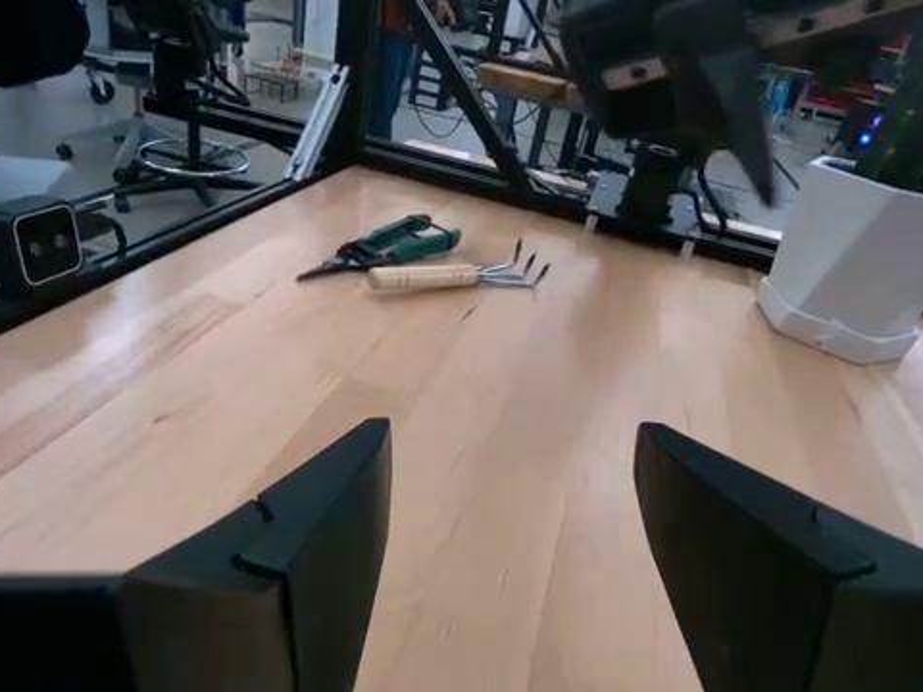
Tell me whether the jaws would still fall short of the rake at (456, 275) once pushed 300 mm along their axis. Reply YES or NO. YES
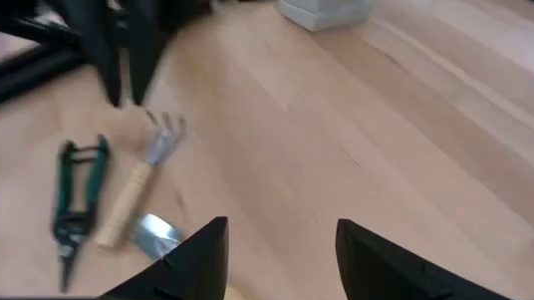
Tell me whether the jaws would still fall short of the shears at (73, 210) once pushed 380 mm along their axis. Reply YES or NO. NO
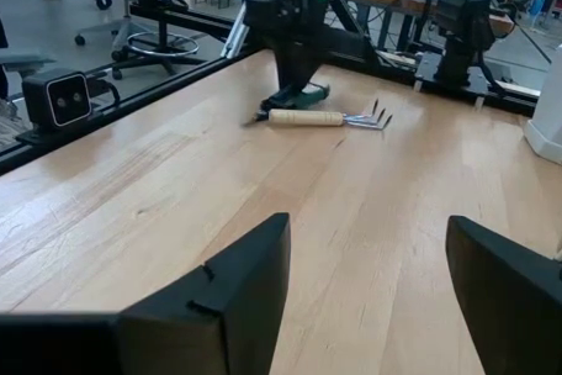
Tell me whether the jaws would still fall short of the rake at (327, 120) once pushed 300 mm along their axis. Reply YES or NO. YES
